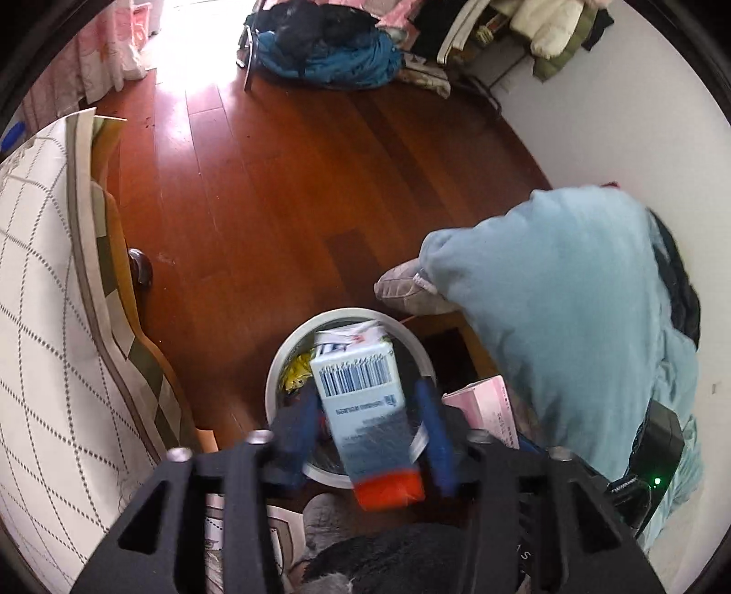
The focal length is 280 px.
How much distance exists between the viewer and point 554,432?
0.710 feet

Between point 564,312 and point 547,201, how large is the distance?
120 mm

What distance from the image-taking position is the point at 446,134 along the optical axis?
1.041m

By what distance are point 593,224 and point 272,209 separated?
2.172 feet

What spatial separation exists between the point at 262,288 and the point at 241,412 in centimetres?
27.6

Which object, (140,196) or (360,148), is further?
(360,148)

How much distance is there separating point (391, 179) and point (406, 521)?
1014mm

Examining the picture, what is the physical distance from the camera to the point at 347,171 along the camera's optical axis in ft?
2.509

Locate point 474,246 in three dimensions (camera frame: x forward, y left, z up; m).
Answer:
(0.252, -0.103, 0.062)

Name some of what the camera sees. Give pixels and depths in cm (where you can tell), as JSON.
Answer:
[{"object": "white printed wrapper", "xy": [347, 338]}, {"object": "milk carton", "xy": [366, 402], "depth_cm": 10.9}, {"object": "white trash bin", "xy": [279, 361], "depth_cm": 32.4}]

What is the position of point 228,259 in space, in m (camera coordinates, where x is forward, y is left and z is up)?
(0.575, 0.316, 0.115)

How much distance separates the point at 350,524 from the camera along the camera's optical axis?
1.624ft

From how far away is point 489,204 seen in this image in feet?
3.387

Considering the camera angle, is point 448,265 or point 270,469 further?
point 448,265

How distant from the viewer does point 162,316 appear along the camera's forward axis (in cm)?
48.6

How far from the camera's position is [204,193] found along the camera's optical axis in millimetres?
575

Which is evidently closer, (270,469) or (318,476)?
(270,469)

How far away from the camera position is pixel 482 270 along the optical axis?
24.2cm
